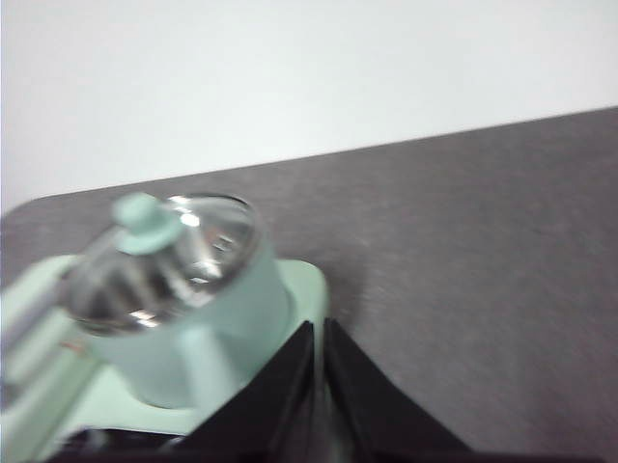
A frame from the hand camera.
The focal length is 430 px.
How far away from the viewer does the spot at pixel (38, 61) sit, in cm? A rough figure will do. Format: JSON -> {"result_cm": 80}
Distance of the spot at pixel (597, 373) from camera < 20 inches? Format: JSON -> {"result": true}
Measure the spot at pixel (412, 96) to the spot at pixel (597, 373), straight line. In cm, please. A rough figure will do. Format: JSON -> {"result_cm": 49}
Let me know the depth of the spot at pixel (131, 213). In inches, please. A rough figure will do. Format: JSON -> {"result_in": 12}
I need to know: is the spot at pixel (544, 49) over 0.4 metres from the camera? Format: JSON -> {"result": true}
